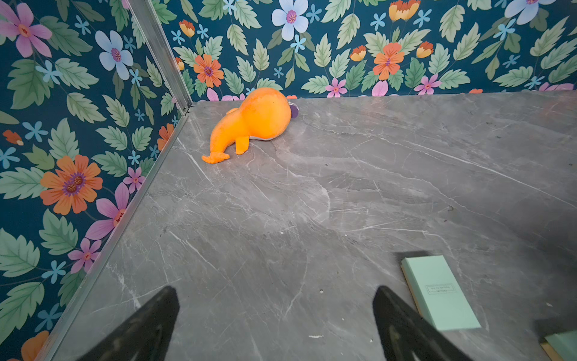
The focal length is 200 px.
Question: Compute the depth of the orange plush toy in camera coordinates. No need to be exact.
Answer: 44 centimetres.

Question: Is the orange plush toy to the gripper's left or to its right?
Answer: Left.

